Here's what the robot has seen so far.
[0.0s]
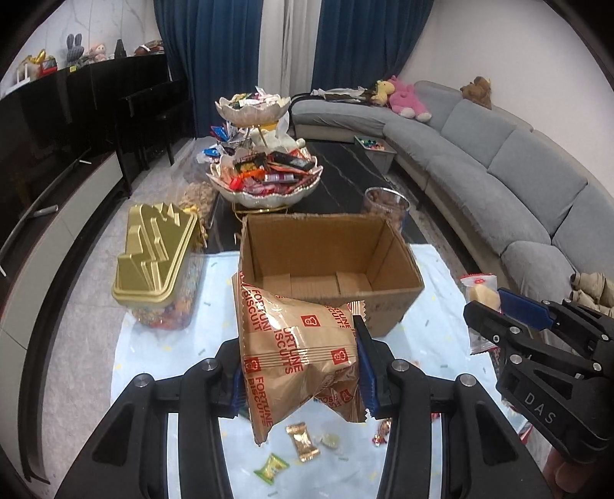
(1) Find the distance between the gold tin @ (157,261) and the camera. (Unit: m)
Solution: 0.301 metres.
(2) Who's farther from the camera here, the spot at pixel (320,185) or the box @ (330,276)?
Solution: The spot at pixel (320,185).
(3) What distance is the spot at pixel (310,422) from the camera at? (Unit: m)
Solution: 0.283 metres.
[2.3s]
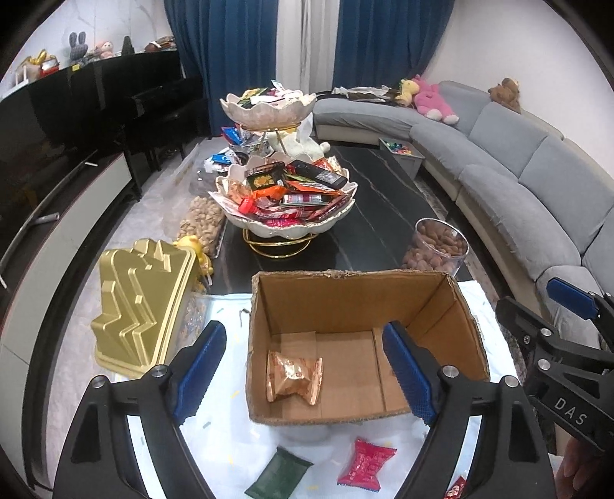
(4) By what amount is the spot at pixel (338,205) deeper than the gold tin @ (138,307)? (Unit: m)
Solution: 0.193 metres.
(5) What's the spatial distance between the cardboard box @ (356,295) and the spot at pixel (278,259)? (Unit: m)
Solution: 0.224 metres.
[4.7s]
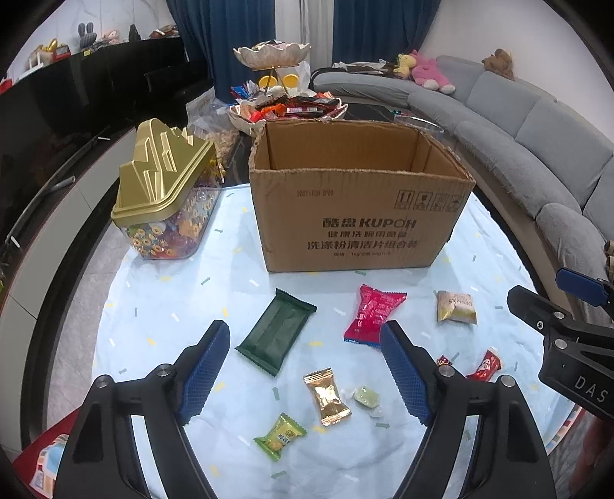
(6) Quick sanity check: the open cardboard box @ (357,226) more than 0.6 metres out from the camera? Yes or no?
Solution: No.
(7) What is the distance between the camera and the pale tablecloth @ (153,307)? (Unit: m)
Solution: 0.270 metres.
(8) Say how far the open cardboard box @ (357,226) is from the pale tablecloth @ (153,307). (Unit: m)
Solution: 0.279 metres.
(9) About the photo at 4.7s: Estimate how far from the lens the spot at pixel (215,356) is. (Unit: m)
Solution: 0.093 metres.
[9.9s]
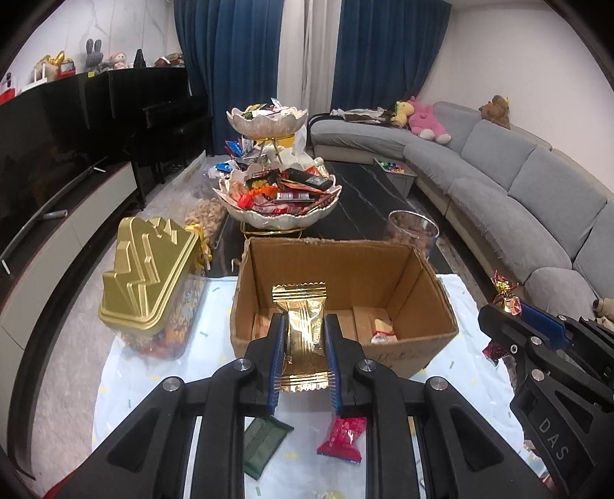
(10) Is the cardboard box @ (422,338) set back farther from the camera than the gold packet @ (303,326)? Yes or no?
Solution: Yes.
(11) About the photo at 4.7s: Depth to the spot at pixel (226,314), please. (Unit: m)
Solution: 0.268 metres.
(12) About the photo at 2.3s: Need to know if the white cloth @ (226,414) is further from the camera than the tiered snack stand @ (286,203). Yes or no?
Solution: No.
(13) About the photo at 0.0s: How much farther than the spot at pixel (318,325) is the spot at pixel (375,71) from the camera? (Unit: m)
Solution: 1.808 metres.
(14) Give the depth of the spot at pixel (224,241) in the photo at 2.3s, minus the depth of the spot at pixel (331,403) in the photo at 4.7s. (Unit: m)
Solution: 0.291 metres.
